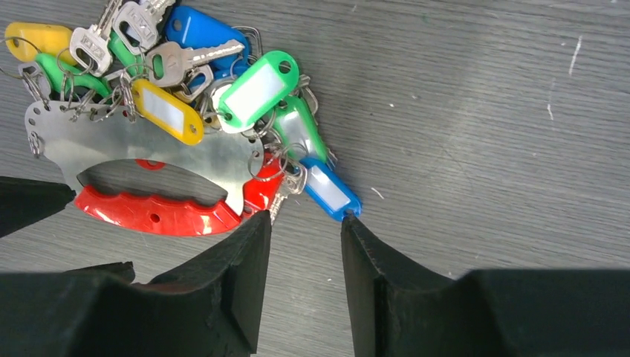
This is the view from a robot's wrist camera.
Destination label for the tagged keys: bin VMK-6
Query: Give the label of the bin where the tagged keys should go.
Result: The tagged keys should go in bin VMK-6.
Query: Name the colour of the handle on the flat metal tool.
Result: Red
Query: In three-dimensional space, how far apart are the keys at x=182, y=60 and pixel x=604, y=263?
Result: 260 millimeters
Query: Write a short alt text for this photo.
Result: A pile of keys with plastic tags lies on a grey wood-grain surface beside a metal tool with a handle.
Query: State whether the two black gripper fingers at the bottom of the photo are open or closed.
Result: The gripper fingers are open, with a gap between them.
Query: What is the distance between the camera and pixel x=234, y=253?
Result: 96 millimeters
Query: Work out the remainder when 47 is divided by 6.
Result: 5
